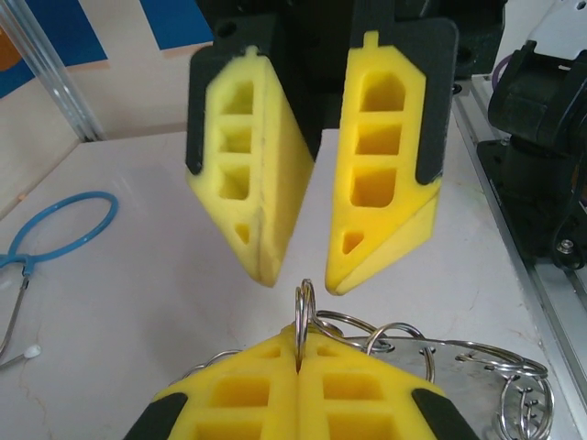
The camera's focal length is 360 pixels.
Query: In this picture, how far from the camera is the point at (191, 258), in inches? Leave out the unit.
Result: 16.6
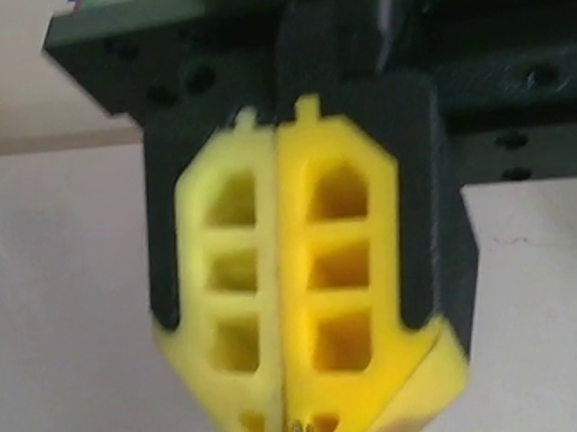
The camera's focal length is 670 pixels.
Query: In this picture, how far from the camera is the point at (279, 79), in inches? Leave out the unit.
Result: 4.4
